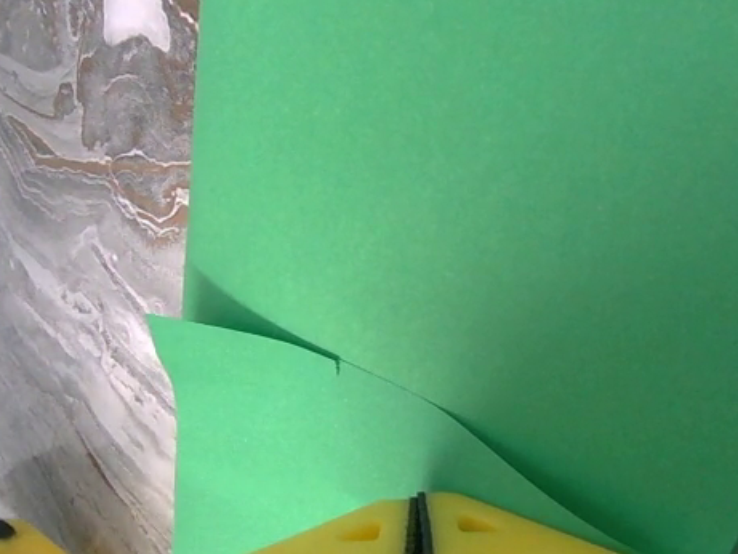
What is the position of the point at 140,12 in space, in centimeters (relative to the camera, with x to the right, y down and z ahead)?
(-4.1, -4.8, 11.6)

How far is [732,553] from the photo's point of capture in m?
0.066

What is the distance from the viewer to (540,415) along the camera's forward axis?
0.256 feet

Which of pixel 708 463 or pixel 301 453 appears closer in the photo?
pixel 708 463

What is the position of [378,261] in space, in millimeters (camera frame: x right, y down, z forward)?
(2, -2, 90)

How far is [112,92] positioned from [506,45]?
86 mm

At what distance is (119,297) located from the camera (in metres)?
0.141

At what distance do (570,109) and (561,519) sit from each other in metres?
0.051

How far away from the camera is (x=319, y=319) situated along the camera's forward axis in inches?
3.93

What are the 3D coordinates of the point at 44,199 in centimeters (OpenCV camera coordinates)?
(-7.7, -1.8, 15.4)

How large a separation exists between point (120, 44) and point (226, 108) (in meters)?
0.033

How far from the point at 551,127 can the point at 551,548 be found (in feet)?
0.159

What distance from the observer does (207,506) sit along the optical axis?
5.08 inches

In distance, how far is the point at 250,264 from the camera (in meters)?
0.108

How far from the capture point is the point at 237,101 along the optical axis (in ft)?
0.338

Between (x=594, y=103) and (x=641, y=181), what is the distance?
1.0 cm

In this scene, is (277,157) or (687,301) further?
(277,157)

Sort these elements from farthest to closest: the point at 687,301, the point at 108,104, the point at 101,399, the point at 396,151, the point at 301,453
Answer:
the point at 101,399, the point at 108,104, the point at 301,453, the point at 396,151, the point at 687,301

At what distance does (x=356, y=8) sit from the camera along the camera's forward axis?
85 millimetres

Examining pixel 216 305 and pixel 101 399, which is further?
pixel 101 399

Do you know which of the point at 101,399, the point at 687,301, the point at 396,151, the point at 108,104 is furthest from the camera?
the point at 101,399

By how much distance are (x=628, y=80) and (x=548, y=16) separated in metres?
0.012

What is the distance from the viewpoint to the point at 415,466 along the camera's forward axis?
0.092m
